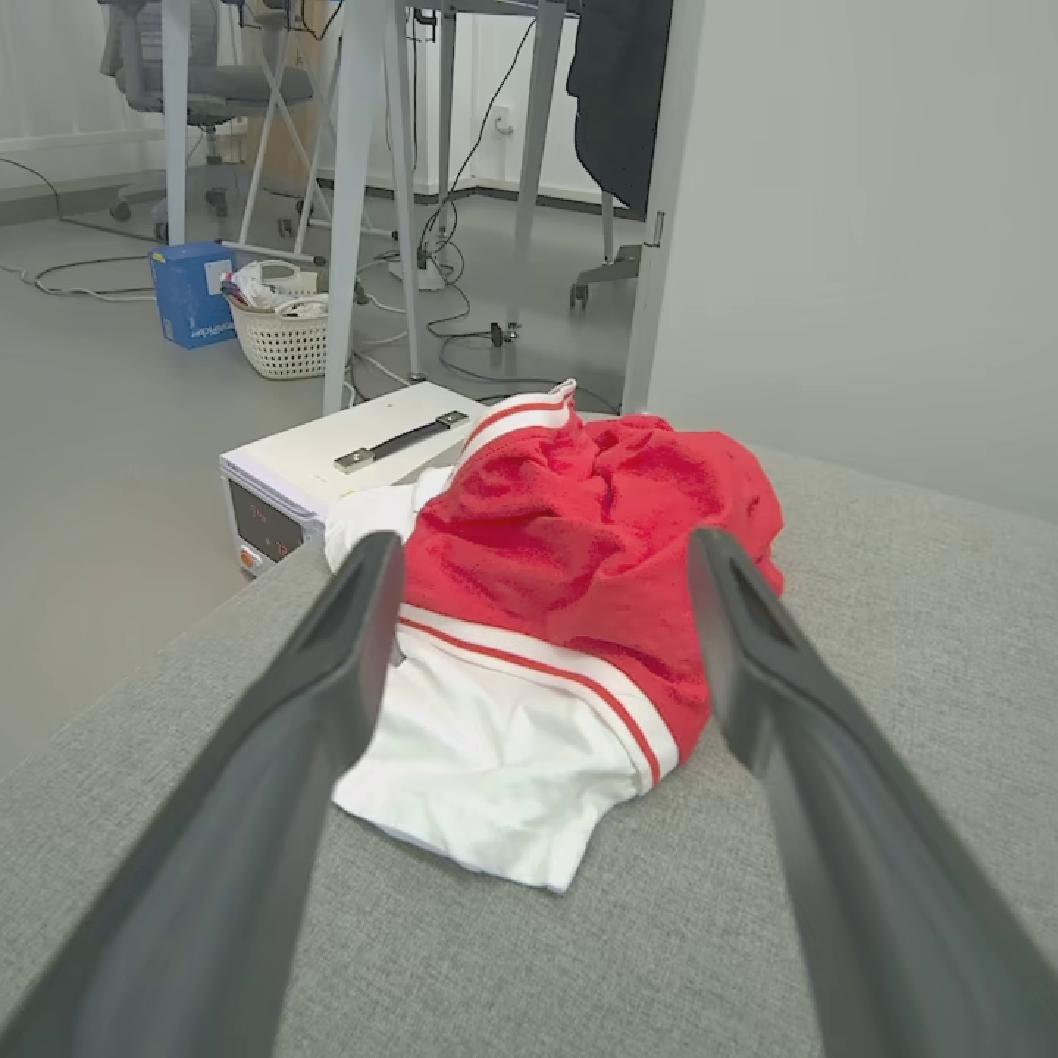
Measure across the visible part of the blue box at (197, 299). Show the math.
Actual size ~ 20.6 cm
Opposite edges: (188, 243), (205, 344)
Size in pixels = sqrt((205 - 188)**2 + (344 - 243)**2) = 102 px
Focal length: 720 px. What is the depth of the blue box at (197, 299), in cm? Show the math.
Depth = focal length * actual size / size in pixels = 720 * 20.6 / 102 = 145.4 cm
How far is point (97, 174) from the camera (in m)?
2.62
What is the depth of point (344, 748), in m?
0.08
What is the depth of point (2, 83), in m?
2.24
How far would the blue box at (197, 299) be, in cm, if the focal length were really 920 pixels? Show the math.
Depth = focal length * actual size / size in pixels = 920 * 20.6 / 102 = 185.8 cm
